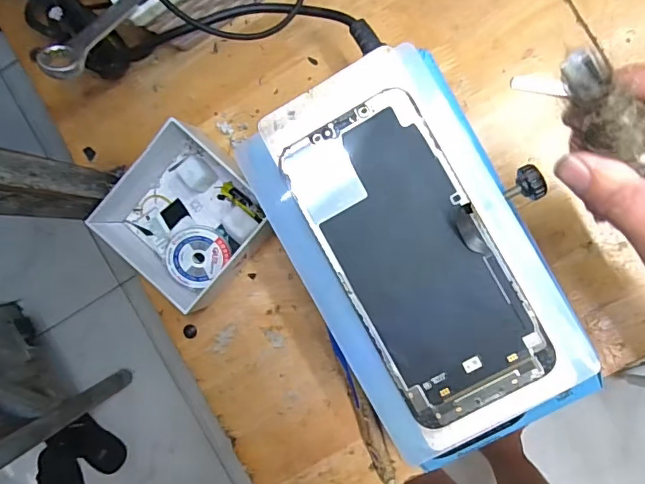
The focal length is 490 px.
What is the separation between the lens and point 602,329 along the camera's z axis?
345 millimetres

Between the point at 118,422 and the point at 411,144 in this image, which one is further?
the point at 118,422

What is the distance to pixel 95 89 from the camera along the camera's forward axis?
409 millimetres

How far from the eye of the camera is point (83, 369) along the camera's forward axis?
4.088ft

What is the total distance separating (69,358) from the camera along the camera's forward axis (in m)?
1.25

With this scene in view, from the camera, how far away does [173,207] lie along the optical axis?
0.40 meters

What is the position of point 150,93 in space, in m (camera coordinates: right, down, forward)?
(-0.137, -0.120, 0.403)

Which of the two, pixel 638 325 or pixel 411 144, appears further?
pixel 638 325

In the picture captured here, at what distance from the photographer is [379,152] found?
0.790 ft

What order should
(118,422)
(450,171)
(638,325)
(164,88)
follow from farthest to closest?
(118,422)
(164,88)
(638,325)
(450,171)

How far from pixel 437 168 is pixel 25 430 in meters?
0.92

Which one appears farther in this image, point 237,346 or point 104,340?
point 104,340

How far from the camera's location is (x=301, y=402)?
1.284ft

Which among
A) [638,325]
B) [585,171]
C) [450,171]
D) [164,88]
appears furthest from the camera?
[164,88]

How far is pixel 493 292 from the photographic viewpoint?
0.757ft

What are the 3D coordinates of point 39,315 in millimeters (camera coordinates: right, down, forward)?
(-678, 178, 1229)

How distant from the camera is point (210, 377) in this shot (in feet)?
1.31

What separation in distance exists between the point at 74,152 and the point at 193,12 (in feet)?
0.51

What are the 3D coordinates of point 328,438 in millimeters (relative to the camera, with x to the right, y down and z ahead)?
(5, 156, 387)

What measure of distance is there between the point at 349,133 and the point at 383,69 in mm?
35

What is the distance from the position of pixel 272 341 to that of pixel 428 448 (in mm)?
179

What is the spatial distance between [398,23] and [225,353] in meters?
0.29

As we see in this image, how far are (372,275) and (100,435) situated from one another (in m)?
1.17
